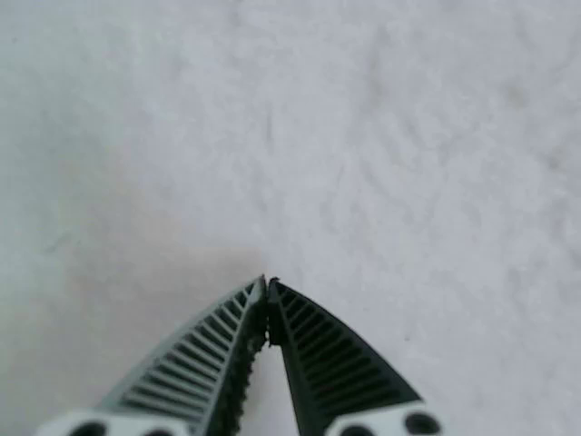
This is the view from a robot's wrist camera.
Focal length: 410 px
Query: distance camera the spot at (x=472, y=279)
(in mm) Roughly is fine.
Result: 130 millimetres
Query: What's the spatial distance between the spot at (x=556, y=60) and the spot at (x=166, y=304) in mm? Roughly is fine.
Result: 154 millimetres
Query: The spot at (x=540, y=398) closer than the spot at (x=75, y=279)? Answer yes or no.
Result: Yes
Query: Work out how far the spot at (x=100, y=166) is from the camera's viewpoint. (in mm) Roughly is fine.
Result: 148 millimetres
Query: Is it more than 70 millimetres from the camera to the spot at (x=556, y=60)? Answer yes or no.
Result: Yes
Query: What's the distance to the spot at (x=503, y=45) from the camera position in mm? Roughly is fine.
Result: 139 millimetres
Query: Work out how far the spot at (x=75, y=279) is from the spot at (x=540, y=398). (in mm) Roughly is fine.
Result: 155 millimetres
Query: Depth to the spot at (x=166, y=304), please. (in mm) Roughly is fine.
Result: 139 millimetres
